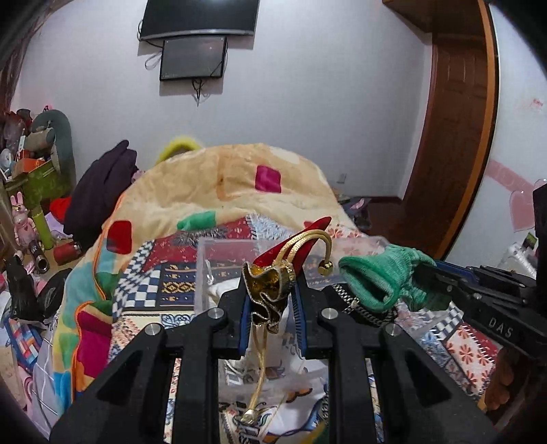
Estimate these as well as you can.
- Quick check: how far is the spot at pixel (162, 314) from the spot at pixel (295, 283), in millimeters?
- They're about 191 mm apart.
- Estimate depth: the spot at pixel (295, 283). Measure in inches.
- The camera is 3.9 in from the spot at pixel (295, 283).
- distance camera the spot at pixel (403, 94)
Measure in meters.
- Roughly 1.436 m from the viewpoint.
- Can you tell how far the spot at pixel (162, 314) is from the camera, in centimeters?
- About 20.3 cm.
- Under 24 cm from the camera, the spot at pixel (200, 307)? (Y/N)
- Y
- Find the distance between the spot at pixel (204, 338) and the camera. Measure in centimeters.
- Somewhere near 6.2 cm.
